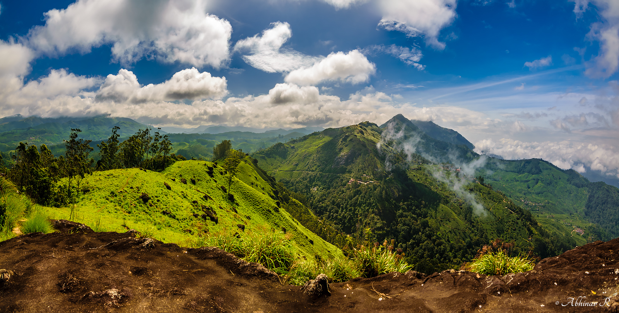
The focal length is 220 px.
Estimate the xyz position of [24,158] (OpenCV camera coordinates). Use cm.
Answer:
(-4368, 27, 3294)

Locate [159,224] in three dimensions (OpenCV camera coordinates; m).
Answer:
(-22.15, 10.01, 31.70)

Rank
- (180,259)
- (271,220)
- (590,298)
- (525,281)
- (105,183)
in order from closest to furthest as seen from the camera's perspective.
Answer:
(590,298) → (525,281) → (180,259) → (105,183) → (271,220)

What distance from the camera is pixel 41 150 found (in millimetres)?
38812

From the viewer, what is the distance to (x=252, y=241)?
945 centimetres

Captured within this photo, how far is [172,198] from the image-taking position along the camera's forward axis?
144 feet

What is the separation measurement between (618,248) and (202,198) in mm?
61000

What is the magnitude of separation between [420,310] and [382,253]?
4139mm

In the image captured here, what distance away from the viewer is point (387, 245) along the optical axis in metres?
10.7

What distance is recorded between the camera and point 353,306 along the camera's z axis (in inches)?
237

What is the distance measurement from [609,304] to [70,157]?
249 ft

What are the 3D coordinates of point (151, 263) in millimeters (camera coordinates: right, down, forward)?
(-5136, 3497, 7008)

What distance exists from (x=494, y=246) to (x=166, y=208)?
143 ft

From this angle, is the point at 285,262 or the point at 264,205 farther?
the point at 264,205

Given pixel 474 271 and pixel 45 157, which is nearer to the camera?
pixel 474 271

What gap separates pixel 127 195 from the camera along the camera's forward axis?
34625 mm

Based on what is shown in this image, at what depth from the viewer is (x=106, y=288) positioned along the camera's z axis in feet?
17.4

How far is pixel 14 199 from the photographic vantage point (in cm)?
1016

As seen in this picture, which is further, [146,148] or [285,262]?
[146,148]

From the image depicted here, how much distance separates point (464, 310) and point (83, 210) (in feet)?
119

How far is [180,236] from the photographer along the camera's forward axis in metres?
28.2

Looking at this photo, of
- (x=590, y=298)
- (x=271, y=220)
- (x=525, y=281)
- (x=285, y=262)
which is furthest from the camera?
(x=271, y=220)

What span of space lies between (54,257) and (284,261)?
7.25 m
